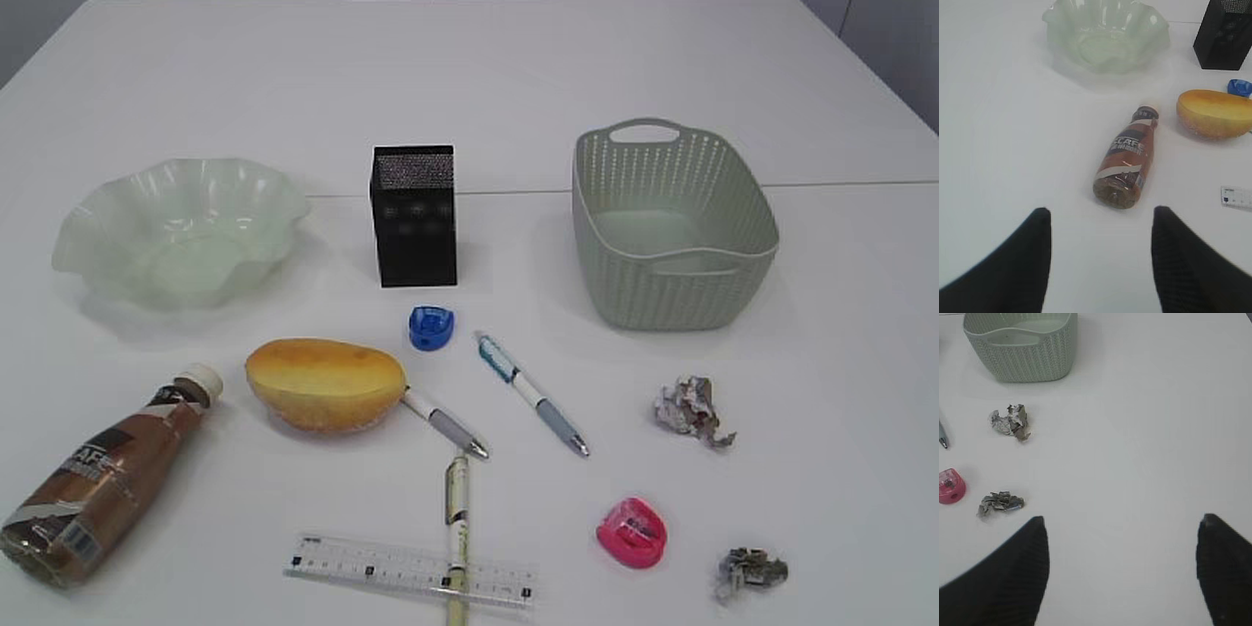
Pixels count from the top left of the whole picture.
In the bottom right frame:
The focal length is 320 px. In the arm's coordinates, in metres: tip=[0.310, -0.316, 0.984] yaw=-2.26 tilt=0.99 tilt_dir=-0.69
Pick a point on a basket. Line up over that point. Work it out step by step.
Basket: pixel (1021, 346)
Spot straight below the gripper: (1117, 608)
Offset right in the image ~ -0.127 m
Offset up in the image ~ 0.322 m
Image right, in the arm's axes = (cos(yaw), sin(yaw)) = (cos(-2.26), sin(-2.26)) = (-0.636, -0.772)
Image up, in the arm's axes = (-sin(yaw), cos(yaw)) = (0.772, -0.636)
Move = offset right * image right + offset up * image up = -0.127 * (-0.636, -0.772) + 0.322 * (0.772, -0.636) = (0.329, -0.107) m
Goal = tip + move = (0.310, -0.316) + (0.329, -0.107) = (0.639, -0.423) m
Distance to move = sqrt(0.329**2 + (-0.107)**2) = 0.346 m
Lined up already (within 0.02 m)? 0.346 >= 0.02, so no
